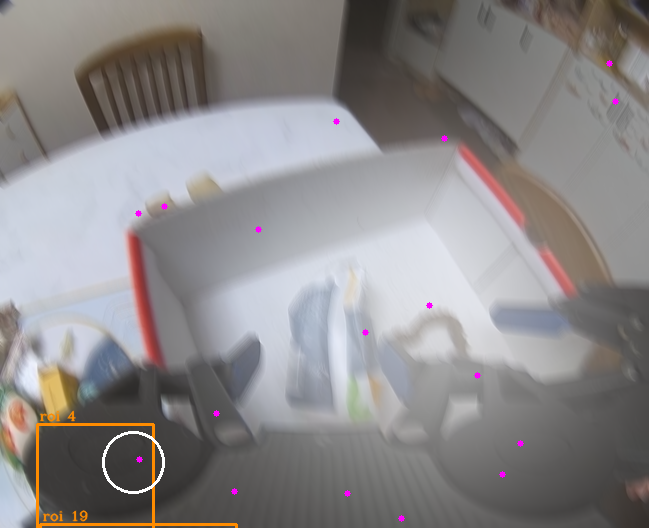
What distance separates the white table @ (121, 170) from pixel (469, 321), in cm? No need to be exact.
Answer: 47
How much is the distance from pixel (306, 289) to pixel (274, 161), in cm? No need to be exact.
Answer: 19
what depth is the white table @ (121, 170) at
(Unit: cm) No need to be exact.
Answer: 34
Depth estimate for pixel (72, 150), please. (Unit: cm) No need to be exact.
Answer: 36
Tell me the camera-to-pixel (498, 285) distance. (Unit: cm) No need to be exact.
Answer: 26
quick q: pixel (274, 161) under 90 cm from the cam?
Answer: Yes
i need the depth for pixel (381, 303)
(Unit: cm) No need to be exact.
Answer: 28
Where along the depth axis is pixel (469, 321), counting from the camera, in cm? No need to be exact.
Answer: 27
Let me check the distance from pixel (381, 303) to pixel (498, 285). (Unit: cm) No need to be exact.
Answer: 12
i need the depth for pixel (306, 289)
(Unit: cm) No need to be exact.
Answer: 25
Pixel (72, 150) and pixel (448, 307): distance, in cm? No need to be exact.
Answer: 61
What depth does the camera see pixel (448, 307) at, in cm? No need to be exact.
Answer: 28
